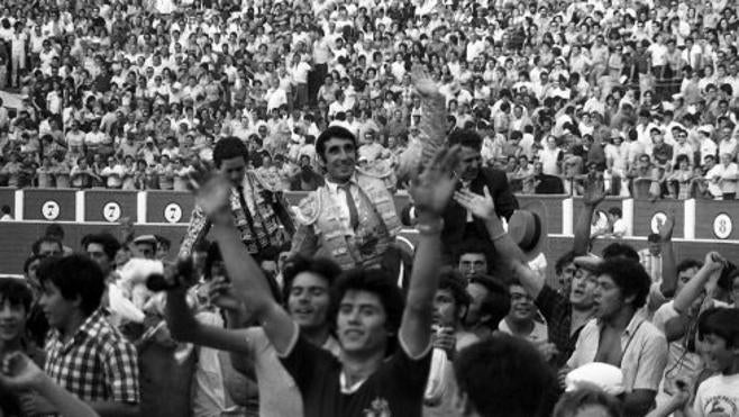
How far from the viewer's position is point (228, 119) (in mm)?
34812

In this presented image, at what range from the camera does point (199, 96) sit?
3653 centimetres

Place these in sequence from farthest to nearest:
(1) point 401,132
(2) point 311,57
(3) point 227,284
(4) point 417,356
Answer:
(2) point 311,57 → (1) point 401,132 → (3) point 227,284 → (4) point 417,356

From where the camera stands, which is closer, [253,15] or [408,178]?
[408,178]

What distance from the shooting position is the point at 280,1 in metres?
41.5

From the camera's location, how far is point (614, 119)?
3056 centimetres

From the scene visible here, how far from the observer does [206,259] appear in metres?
9.50

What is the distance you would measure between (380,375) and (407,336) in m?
0.16

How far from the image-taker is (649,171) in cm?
2827

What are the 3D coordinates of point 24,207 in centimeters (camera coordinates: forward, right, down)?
(3105, -508, -2)

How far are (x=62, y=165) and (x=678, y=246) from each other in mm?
10506

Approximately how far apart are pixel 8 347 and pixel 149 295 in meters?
2.38

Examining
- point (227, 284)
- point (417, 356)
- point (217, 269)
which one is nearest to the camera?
point (417, 356)

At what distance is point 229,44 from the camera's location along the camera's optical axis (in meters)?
39.4

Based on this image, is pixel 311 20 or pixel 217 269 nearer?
pixel 217 269

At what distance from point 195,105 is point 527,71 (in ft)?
20.6

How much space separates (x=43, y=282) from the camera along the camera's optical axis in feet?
24.9

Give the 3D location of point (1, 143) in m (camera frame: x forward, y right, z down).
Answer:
(34.50, -6.01, -1.06)

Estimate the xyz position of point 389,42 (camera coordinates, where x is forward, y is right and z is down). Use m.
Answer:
(37.19, 0.35, -2.93)

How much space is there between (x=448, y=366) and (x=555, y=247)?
773 inches

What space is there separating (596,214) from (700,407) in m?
18.6

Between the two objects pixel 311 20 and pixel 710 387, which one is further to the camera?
pixel 311 20

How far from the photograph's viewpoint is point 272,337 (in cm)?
641
